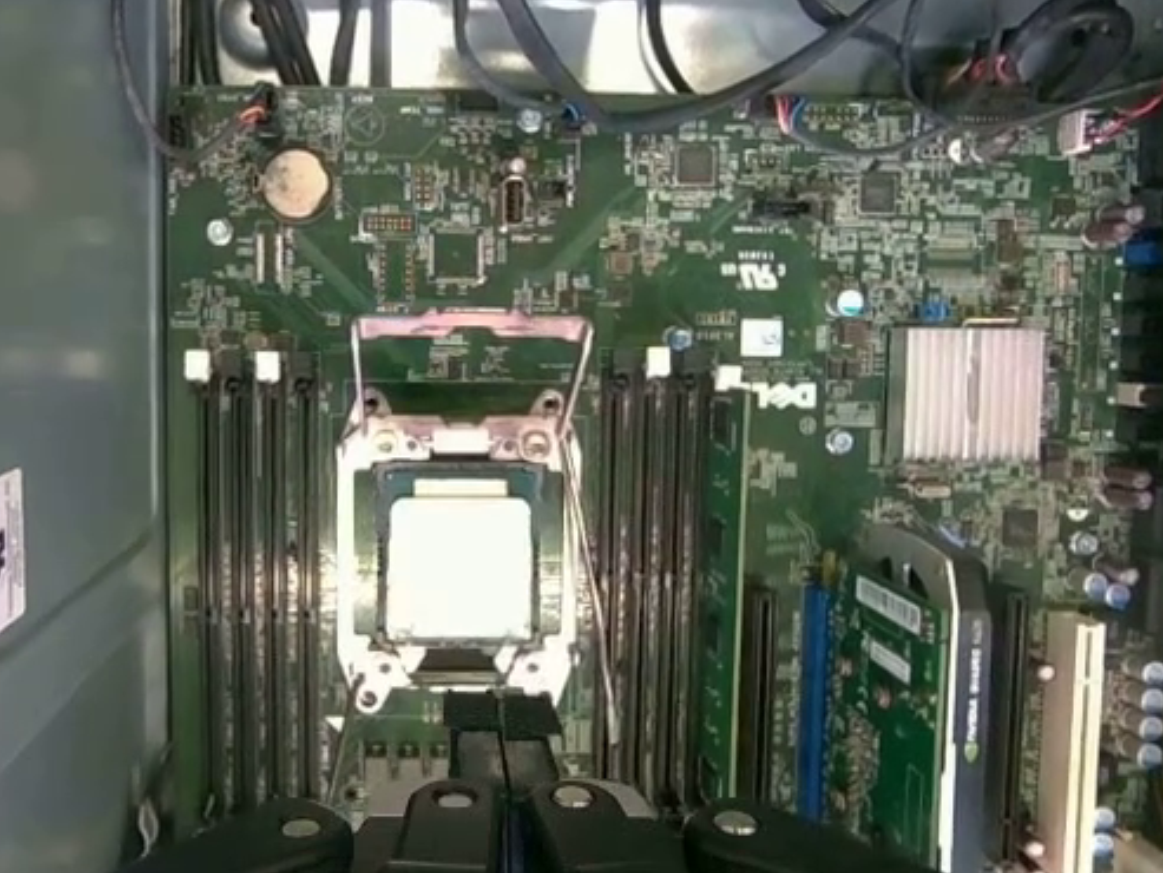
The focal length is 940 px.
To get the heatsink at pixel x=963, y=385 over to the motherboard at pixel x=701, y=435, would it have to go right or left in the image?
left
Given a maximum jaw aperture of 2.9 centimetres, is the heatsink too wide to be grasped between the jaws? Return a boolean.
true
